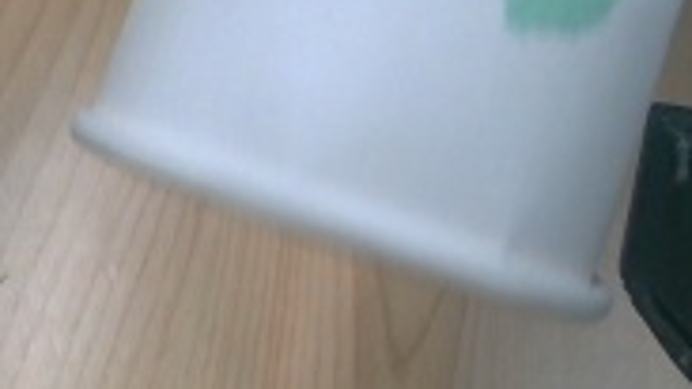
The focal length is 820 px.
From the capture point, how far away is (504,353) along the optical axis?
208mm

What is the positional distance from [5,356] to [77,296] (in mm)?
22

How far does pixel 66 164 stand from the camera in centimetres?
21.6

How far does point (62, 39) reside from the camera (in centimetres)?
24.0

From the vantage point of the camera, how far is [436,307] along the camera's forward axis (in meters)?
0.211

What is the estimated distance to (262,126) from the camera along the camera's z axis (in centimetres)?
8.8

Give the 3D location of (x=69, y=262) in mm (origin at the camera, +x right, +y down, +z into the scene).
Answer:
(-70, 17, 201)

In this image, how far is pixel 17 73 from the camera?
9.06 inches

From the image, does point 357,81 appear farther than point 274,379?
No

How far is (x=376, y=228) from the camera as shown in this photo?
3.45 inches

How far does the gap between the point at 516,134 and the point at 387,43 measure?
1.7 centimetres

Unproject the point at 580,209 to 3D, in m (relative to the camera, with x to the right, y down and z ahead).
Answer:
(0.025, 0.002, 0.093)

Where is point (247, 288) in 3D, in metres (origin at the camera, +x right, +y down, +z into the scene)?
(-0.025, 0.023, 0.205)

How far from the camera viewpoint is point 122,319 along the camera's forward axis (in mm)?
195

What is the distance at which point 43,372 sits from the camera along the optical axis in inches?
7.28

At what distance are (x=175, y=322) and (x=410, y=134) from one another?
0.125 m

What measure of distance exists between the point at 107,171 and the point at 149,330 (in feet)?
0.158

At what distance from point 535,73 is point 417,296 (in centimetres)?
12.9

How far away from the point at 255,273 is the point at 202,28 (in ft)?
0.406
